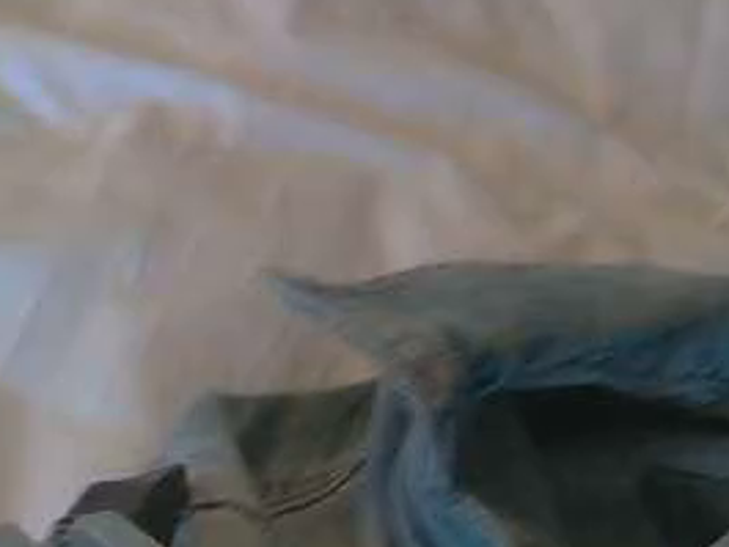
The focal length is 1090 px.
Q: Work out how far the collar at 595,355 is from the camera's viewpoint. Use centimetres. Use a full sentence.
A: The depth of the collar at 595,355 is 23.9 centimetres.
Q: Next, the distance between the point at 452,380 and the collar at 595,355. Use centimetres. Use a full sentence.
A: The distance of the point at 452,380 from the collar at 595,355 is about 4.6 centimetres.
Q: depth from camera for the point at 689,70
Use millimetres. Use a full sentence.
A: The z-distance from the camera to the point at 689,70 is 500 millimetres.
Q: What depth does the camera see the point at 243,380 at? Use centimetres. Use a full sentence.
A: From where the picture was taken, the point at 243,380 is about 30.2 centimetres away.
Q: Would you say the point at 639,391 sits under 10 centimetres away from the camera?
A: no
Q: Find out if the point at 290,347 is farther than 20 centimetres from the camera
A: yes
